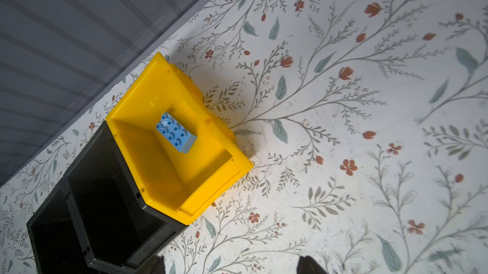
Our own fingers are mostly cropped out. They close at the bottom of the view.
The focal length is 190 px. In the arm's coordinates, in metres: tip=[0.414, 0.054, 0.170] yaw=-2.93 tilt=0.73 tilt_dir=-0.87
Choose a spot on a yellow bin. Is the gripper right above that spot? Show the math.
Yellow bin: at (180, 180)
Going straight down, the gripper lands at: (283, 223)
Error right in the image ≈ -0.153 m
Error up in the image ≈ 0.052 m
Image right, in the arm's axes = (cos(yaw), sin(yaw)) = (cos(-2.93), sin(-2.93)) = (-0.978, -0.210)
Image up, in the arm's axes = (-sin(yaw), cos(yaw)) = (0.210, -0.978)
Move = error right × image right + error up × image up = -0.153 × (-0.978, -0.210) + 0.052 × (0.210, -0.978) = (0.161, -0.019) m
New position = tip + move = (0.414, 0.054) + (0.161, -0.019) = (0.575, 0.035) m
Distance to move = √(0.161² + (-0.019)²) = 0.162 m
Lined up (within 0.02 m)? 0.162 ≥ 0.02, so no
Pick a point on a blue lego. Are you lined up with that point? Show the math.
Blue lego: at (171, 129)
Going straight down, the gripper lands at: (283, 223)
Error right in the image ≈ -0.162 m
Error up in the image ≈ 0.126 m
Image right, in the arm's axes = (cos(yaw), sin(yaw)) = (cos(-2.93), sin(-2.93)) = (-0.978, -0.210)
Image up, in the arm's axes = (-sin(yaw), cos(yaw)) = (0.210, -0.978)
Move = error right × image right + error up × image up = -0.162 × (-0.978, -0.210) + 0.126 × (0.210, -0.978) = (0.185, -0.089) m
New position = tip + move = (0.414, 0.054) + (0.185, -0.089) = (0.599, -0.035) m
Distance to move = √(0.185² + (-0.089)²) = 0.205 m
Lined up (within 0.02 m)? 0.205 ≥ 0.02, so no
